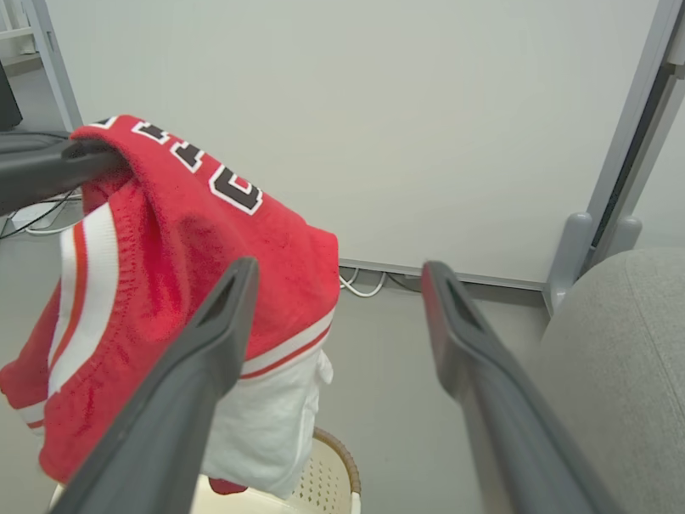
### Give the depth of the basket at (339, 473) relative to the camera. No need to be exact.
~461 mm

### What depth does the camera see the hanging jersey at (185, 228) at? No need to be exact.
~142 mm

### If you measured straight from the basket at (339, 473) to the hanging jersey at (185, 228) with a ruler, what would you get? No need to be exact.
~408 mm

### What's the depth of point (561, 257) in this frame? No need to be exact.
~771 mm

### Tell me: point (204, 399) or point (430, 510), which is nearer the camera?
point (204, 399)

